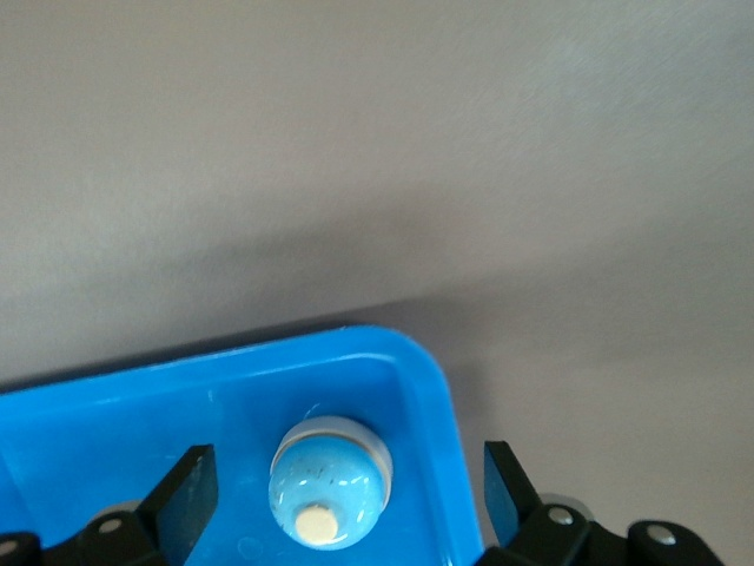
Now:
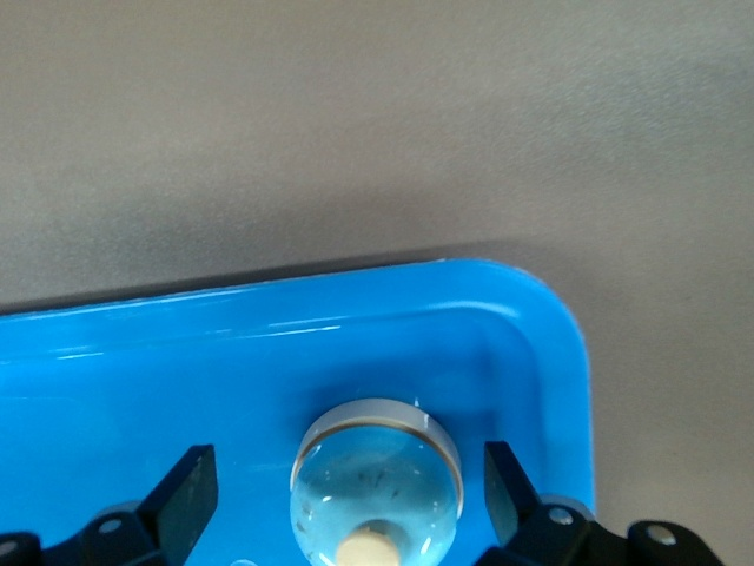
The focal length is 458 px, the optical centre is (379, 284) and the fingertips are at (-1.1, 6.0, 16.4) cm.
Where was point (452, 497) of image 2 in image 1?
[379, 482]
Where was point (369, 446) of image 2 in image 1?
[316, 450]
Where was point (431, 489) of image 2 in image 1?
[361, 477]
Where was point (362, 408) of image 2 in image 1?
[313, 423]
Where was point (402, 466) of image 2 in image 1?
[337, 463]
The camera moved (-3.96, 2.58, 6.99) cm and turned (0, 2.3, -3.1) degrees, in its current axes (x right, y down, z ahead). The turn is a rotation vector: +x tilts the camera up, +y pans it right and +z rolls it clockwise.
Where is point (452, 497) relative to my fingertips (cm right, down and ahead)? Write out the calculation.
Match in image 1: (379, 482)
Lens distortion: small
Without the rotation = (379, 482) rotated by (0, -2.3, 3.1) degrees = (350, 481)
Disparity in x = 350 - 452 = -102 px
Pixels from centre = 350 - 379 = -29 px
Depth = (focal length * move right - pixels from centre * move ahead) / disparity = (458 * (-3.96) - (-29) * 6.99) / (-102) = (-1813.68 - (-202.71)) / (-102) = -1610.97 / (-102) = 15.8 cm
Right of the camera = (x - centre x) * depth / focal length = (452 - 379) * 15.8 / 458 = 2.5 cm
Down from the camera = (y - centre y) * depth / focal length = (497 - 284) * 15.8 / 458 = 7.3 cm
From the fingertips = (right, down, depth) - fingertips = (2.5, 7.3, 15.8) - (-1.1, 6.0, 16.4) = (3.6, 1.3, -0.6) cm
Would the fingertips close on that exact spot? maybe
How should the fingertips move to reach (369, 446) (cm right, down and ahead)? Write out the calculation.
Match in image 1: (316, 450)
Lens distortion: small
Without the rotation = (316, 450) rotated by (0, -2.3, 3.1) degrees = (288, 447)
Disparity in x = 288 - 369 = -81 px
Pixels from centre = 288 - 379 = -91 px
Depth = (focal length * move right - pixels from centre * move ahead) / disparity = (458 * (-3.96) - (-91) * 6.99) / (-81) = (-1813.68 - (-636.09)) / (-81) = -1177.59 / (-81) = 14.5 cm
Right of the camera = (x - centre x) * depth / focal length = (369 - 379) * 14.5 / 458 = -0.3 cm
Down from the camera = (y - centre y) * depth / focal length = (446 - 284) * 14.5 / 458 = 5.1 cm
From the fingertips = (right, down, depth) - fingertips = (-0.3, 5.1, 14.5) - (-1.1, 6.0, 16.4) = (0.8, -0.9, -1.9) cm
Would the fingertips close on that exact spot? maybe
